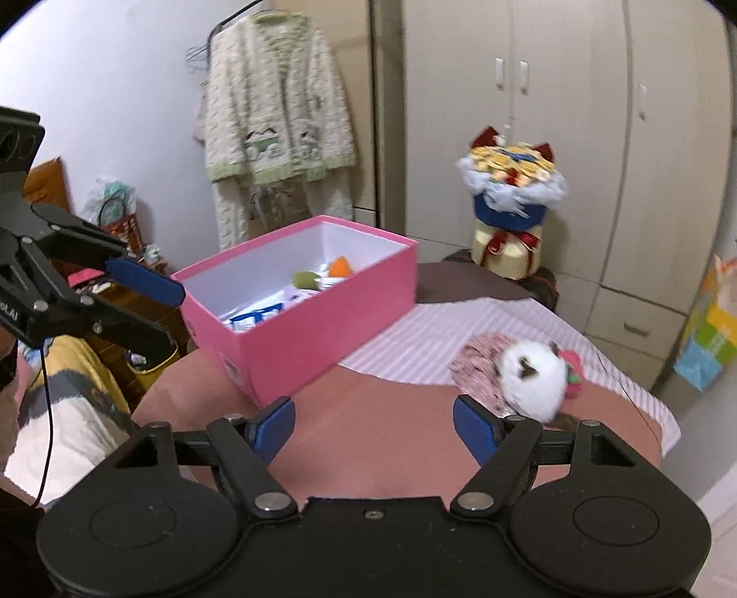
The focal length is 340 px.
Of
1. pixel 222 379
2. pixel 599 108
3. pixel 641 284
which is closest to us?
pixel 222 379

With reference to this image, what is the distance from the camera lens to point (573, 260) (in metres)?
0.913

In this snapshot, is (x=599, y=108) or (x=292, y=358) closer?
(x=292, y=358)

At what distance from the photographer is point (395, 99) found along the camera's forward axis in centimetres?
112.7

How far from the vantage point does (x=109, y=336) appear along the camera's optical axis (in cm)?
12.3

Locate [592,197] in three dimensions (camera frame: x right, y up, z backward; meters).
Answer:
(0.622, 0.368, -0.785)

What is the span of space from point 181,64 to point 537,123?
1.455 meters

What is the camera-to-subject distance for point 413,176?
42.07 inches

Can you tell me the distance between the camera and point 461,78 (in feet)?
2.634

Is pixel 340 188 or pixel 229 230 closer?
pixel 229 230

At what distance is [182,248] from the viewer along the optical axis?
58.10 inches

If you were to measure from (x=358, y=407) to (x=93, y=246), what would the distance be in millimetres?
297

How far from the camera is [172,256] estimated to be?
1.450 m

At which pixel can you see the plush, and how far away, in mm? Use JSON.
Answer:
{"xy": [532, 373], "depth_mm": 312}

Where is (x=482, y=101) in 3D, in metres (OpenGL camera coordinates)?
(0.317, 0.659, -0.814)

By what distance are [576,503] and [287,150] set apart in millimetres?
1193

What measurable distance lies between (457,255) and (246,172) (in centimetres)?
73.2

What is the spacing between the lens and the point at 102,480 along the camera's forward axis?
0.163 ft
